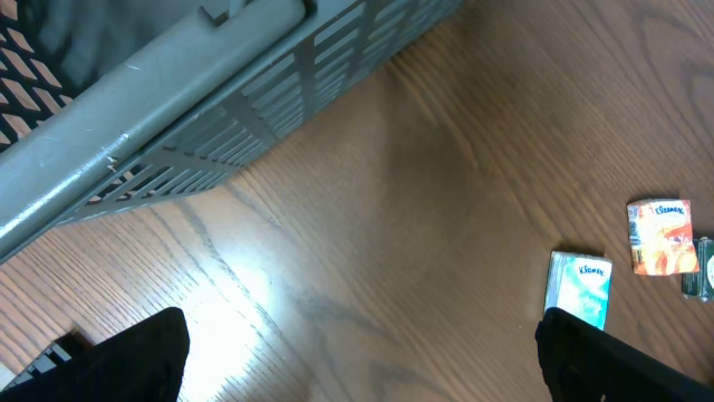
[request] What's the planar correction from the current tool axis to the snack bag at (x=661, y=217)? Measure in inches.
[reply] Shift 11.7in to the right and 3.8in down.
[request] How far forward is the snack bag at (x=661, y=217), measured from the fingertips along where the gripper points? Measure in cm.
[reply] Something like 24.2cm.
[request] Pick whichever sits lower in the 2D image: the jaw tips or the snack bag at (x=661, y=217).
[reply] The jaw tips are lower in the 2D image.
